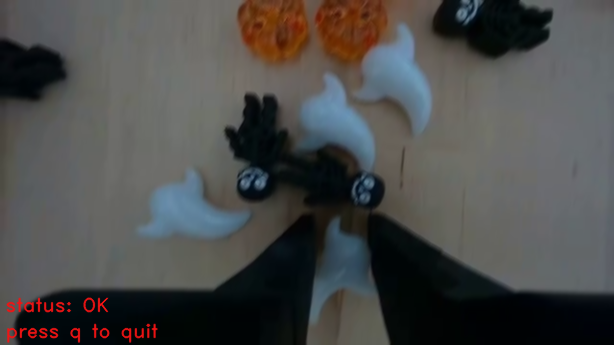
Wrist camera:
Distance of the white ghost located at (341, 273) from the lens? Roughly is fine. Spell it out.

One hundred four millimetres.

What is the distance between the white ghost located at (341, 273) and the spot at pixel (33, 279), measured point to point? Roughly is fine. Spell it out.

One hundred eight millimetres.

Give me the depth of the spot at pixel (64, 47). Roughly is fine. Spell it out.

One hundred seven millimetres.

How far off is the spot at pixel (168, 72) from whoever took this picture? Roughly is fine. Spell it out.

One hundred seven millimetres.

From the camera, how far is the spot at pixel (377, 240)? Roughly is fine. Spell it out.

Ninety-one millimetres.

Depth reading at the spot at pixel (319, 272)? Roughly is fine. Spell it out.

One hundred five millimetres.

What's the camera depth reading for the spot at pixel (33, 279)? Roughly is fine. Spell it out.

One hundred nine millimetres.

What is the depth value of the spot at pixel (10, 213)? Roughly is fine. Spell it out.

One hundred nine millimetres.

